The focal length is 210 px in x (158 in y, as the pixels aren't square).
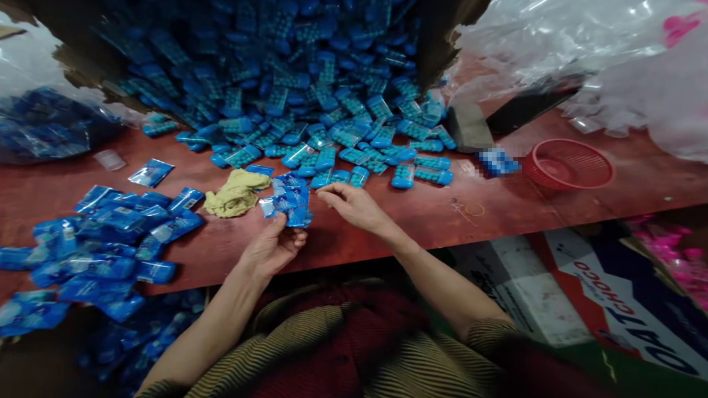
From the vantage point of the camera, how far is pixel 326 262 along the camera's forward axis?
348mm

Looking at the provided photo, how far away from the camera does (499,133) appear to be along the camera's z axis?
50.0cm

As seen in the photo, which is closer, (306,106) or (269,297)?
(269,297)

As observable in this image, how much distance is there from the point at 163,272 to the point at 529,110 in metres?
0.764

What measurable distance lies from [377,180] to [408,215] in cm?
10.3

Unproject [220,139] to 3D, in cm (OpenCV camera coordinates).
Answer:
(-28.4, -16.7, 40.4)

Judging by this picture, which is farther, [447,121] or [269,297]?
[447,121]

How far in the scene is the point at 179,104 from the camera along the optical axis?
0.349m

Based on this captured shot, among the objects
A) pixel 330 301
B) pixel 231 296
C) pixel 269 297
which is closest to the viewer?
pixel 231 296

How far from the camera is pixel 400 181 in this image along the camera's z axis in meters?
0.421

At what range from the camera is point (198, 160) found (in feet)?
1.277

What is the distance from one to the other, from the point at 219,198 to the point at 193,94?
0.257 meters

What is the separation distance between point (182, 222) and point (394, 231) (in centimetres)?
34.1

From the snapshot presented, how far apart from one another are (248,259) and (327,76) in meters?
0.455

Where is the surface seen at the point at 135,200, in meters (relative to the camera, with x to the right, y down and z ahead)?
(-0.378, 0.004, 0.311)

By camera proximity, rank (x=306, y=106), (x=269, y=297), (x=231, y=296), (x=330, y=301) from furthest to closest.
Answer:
(x=306, y=106) > (x=269, y=297) > (x=330, y=301) > (x=231, y=296)

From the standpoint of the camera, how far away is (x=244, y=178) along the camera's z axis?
1.212 feet

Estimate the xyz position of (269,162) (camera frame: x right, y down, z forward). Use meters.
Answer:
(-0.175, -0.098, 0.409)

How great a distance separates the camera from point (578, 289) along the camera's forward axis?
0.793 m

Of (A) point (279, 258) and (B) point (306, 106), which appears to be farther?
(B) point (306, 106)

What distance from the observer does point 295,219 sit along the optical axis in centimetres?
27.9

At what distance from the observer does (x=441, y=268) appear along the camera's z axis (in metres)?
0.283

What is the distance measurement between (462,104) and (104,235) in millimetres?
734
